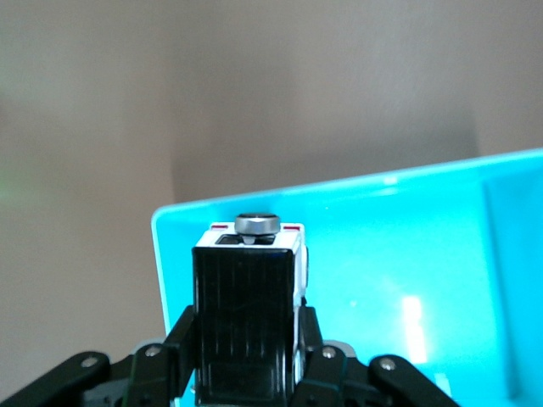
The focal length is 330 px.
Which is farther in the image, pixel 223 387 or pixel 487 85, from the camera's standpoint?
pixel 487 85

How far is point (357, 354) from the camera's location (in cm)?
33.2

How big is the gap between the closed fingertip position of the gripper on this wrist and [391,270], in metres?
0.209

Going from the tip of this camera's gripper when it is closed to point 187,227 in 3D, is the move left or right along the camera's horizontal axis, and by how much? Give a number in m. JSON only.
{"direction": "left", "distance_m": 0.076}

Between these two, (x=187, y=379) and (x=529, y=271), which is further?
(x=529, y=271)

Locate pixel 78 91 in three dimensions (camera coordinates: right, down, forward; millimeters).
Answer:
(-230, -134, 384)

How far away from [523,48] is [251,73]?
0.264 meters

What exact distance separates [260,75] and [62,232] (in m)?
0.294

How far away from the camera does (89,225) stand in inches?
14.96

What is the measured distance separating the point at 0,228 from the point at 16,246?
0.031 meters

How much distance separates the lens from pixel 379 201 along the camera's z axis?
33.1 cm

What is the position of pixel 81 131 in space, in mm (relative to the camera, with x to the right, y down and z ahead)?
(-226, -87, 383)

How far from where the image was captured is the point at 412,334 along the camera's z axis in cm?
32.4

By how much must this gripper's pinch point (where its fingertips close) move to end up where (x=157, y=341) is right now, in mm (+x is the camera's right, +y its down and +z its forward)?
(-119, 93, 201)

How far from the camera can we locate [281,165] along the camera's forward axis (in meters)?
0.346

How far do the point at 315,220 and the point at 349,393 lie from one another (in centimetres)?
24.2

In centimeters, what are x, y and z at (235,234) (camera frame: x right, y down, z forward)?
(-1.8, 1.4, 15.5)

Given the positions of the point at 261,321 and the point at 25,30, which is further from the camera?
the point at 25,30

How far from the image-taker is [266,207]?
1.055ft

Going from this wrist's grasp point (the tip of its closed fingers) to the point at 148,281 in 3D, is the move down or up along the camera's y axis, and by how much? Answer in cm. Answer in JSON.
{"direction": "down", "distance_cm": 2.7}

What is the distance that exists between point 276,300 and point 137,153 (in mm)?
297

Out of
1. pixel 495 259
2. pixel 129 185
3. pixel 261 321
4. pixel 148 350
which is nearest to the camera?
pixel 148 350

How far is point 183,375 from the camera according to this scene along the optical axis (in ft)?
0.416

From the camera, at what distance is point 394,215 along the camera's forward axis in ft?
1.075

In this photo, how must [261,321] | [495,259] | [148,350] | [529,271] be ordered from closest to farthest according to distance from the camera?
1. [148,350]
2. [261,321]
3. [529,271]
4. [495,259]

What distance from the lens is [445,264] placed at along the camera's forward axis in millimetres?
319

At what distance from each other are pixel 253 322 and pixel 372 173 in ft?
0.772
